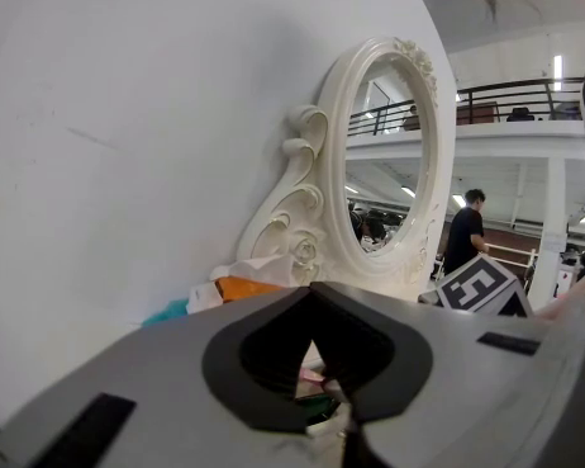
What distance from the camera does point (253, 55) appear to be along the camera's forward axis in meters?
0.218

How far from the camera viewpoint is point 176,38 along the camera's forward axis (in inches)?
6.20

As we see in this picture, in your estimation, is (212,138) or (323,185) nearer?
(212,138)

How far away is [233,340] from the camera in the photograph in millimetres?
62

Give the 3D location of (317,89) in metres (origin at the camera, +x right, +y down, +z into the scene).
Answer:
(0.046, -0.265, 0.288)

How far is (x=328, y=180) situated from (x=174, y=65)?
0.296m

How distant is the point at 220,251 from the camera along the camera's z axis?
11.54 inches

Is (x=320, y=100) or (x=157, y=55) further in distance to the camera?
(x=320, y=100)

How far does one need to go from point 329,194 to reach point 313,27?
13.51 inches

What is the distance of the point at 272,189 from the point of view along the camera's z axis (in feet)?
1.005

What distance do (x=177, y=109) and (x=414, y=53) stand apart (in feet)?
2.037

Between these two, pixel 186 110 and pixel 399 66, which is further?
pixel 399 66

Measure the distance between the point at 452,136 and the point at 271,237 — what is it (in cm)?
105.4

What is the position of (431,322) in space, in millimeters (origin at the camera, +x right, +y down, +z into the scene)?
(50, 35, 61)

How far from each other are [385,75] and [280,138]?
37.3 cm

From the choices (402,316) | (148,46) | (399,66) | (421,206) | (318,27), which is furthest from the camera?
(421,206)

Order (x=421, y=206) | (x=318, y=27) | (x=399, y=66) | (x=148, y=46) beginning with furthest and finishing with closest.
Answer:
(x=421, y=206), (x=399, y=66), (x=318, y=27), (x=148, y=46)

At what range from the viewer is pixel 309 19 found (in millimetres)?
230

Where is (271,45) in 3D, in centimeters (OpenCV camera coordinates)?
(-3.8, -31.1, 22.3)

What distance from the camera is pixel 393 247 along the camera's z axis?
1.738ft

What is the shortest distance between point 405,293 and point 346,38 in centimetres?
76.3

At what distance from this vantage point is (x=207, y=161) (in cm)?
24.5

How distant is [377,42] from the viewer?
0.875ft
